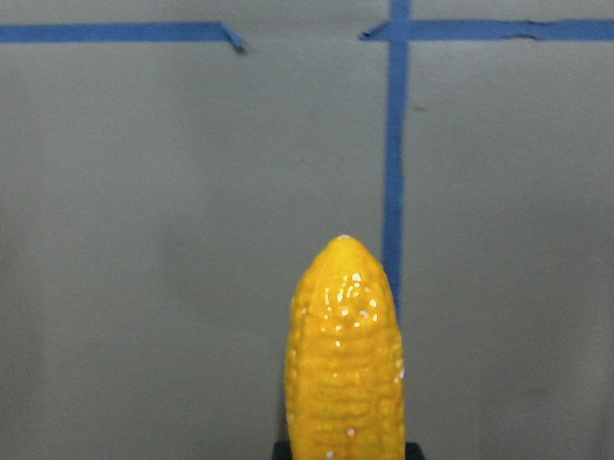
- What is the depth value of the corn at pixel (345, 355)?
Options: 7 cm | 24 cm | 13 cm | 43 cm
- 13 cm
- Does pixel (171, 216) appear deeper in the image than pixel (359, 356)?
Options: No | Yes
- Yes
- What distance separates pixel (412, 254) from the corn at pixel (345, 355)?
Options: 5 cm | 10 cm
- 10 cm
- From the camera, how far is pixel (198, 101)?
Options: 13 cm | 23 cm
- 23 cm
